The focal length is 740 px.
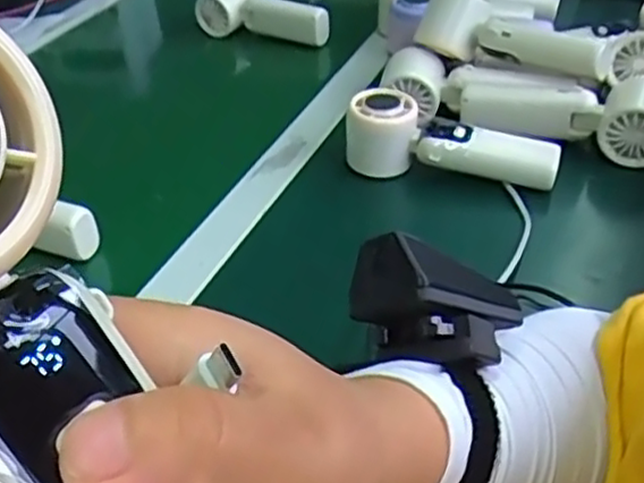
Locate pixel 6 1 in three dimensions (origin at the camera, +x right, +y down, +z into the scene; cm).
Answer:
(-49.3, -37.4, 111.9)

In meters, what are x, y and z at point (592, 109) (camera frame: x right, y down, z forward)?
(0.213, -0.104, 0.592)

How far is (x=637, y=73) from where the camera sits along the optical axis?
0.607 metres

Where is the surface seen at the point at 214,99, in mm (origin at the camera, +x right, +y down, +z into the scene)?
(-138, -183, 941)

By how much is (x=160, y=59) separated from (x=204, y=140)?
34.3 centimetres

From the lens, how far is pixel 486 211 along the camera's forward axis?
0.577 meters

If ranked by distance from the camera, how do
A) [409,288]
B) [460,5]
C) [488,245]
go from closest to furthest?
[409,288] → [488,245] → [460,5]

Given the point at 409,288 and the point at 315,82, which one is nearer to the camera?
the point at 409,288

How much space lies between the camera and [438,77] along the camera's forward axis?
0.664 meters

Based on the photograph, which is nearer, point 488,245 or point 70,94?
point 488,245

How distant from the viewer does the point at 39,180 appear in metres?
0.132

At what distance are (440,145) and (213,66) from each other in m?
0.429

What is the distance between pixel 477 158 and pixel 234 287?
0.229m

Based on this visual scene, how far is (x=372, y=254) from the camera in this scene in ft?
0.845

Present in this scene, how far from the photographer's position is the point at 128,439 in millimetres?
135

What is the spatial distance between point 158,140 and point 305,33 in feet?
0.865

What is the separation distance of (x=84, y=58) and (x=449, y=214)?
0.773 meters

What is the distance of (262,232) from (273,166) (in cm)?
6.0

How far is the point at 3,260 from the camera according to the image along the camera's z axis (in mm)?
126

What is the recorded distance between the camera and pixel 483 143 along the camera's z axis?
1.877 feet

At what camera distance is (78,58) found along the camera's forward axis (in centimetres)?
113.6

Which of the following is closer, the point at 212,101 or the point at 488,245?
the point at 488,245

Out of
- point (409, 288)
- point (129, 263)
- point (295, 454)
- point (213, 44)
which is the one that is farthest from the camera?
point (129, 263)
